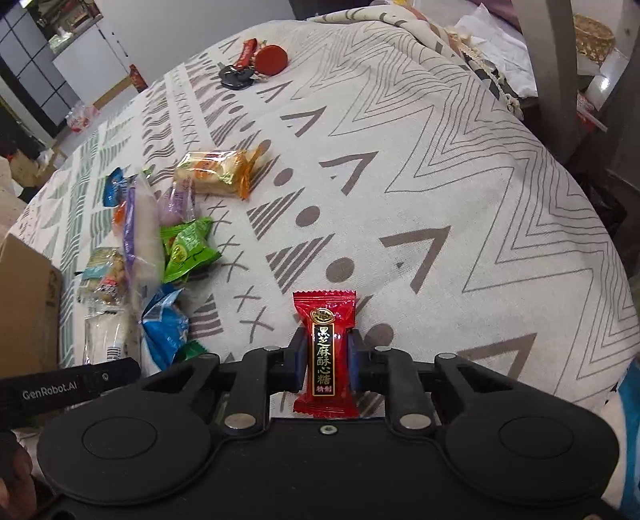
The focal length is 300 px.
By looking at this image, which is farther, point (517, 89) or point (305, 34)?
point (305, 34)

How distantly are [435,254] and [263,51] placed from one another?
317 mm

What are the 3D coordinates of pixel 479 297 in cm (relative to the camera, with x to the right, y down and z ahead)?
(8.3, 1.8, 14.7)

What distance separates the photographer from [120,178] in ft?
0.871

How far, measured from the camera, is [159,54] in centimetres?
101.5

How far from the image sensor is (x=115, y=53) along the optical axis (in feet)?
4.960

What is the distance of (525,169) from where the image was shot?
16.2 cm

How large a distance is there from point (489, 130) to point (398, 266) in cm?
12.4

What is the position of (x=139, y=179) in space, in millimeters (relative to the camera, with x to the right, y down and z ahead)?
(-178, -80, 233)

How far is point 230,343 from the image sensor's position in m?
0.177

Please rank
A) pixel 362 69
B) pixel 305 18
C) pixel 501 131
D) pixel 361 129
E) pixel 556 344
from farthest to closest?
pixel 305 18 → pixel 362 69 → pixel 361 129 → pixel 501 131 → pixel 556 344

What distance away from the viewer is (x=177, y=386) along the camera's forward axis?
75mm

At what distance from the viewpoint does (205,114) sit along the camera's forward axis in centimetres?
31.3

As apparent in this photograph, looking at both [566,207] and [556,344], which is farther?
[566,207]

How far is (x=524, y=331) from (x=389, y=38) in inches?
11.08

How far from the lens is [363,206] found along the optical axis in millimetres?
195

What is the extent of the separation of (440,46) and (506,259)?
0.217 m

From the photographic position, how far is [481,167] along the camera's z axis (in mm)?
173

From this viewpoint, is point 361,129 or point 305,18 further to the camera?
point 305,18

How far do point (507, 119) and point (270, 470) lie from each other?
0.805 ft

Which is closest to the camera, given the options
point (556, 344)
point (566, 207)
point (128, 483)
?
point (128, 483)

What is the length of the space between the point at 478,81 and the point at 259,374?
0.856 ft

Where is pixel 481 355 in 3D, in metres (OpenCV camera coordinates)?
(0.079, 0.048, 0.135)
